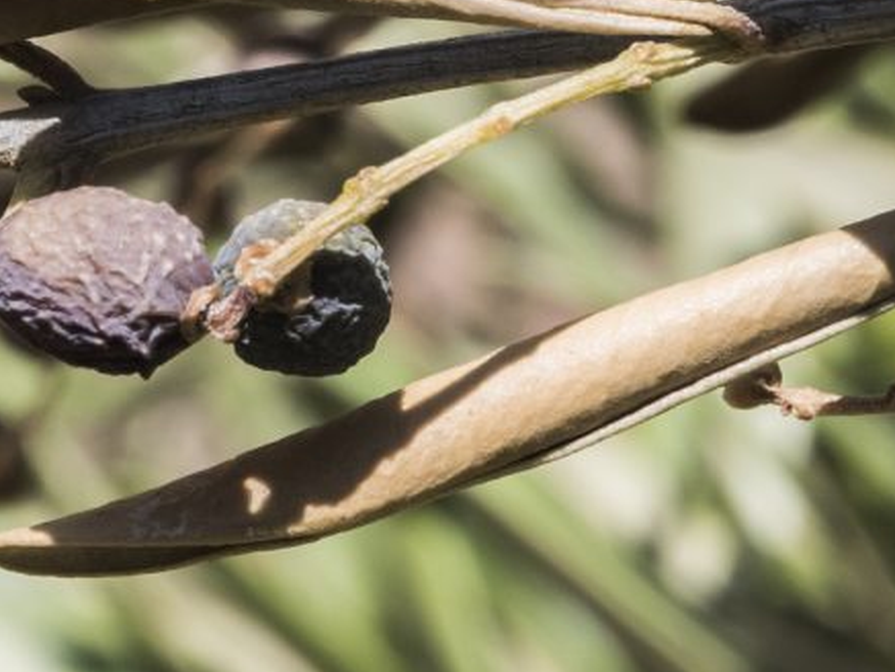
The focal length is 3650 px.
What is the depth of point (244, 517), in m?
0.16
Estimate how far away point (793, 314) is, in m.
0.17
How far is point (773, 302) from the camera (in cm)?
16.6
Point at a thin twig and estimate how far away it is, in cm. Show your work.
Location: (443, 154)
Endpoints: (207, 312), (728, 50)
Apparent size = √((728 - 207)² + (312 - 50)²) = 583 px
Real size ≈ 2.5 cm
Depth = focal length · real size / apparent size = 3650 · 2.5 / 583 = 15.7 cm
